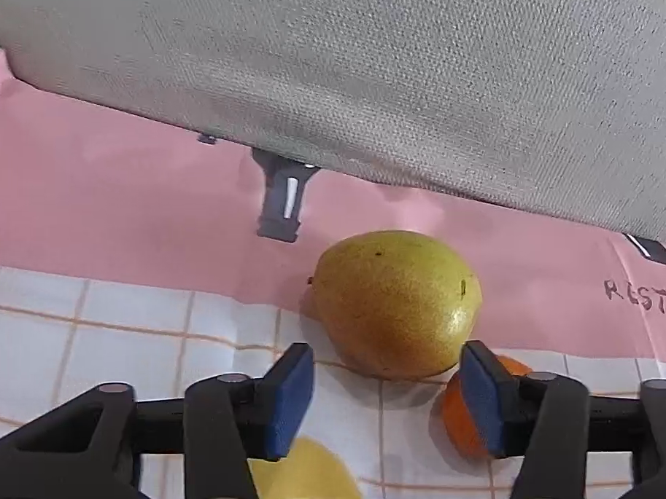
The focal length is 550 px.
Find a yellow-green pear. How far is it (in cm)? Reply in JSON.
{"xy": [396, 303], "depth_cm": 19.7}
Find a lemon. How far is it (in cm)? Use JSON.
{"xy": [303, 477], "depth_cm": 18.1}
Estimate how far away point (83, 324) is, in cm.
19.4
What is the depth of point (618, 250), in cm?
34.3
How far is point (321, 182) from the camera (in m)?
0.30
